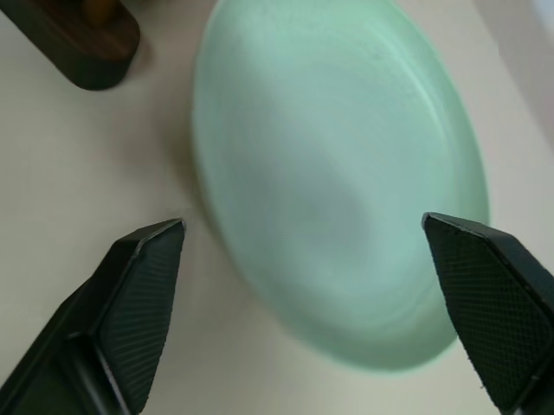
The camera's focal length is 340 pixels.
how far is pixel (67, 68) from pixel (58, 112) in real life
1.4 centimetres.
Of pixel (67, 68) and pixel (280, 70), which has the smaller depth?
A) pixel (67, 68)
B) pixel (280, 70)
A)
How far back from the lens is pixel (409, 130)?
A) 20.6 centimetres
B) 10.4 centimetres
A)
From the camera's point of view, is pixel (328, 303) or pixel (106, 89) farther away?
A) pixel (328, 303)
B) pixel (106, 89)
A)
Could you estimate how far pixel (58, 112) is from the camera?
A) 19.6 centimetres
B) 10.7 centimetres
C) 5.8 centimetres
B)
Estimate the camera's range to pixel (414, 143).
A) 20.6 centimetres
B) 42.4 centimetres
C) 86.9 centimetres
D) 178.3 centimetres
A)
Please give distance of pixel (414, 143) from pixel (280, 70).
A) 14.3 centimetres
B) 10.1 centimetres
B)
